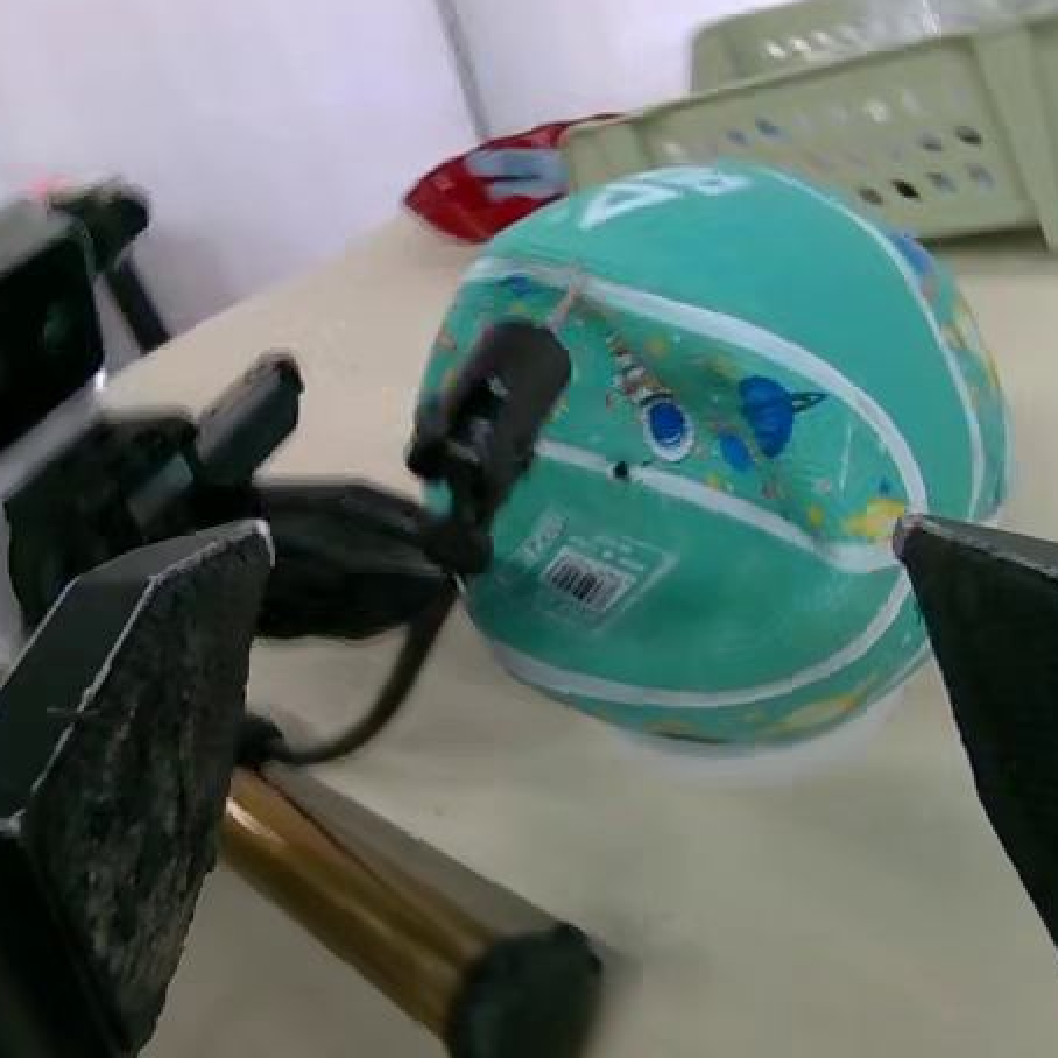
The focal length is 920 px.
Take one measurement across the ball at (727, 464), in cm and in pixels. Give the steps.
True span ≈ 15.8 cm
Opposite edges: (664, 168), (787, 744)
Span in the image = √((787 − 664)² + (744 − 168)²) = 589 px
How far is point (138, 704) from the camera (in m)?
0.069
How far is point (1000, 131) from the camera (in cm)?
44.3
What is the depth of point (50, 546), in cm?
19.9
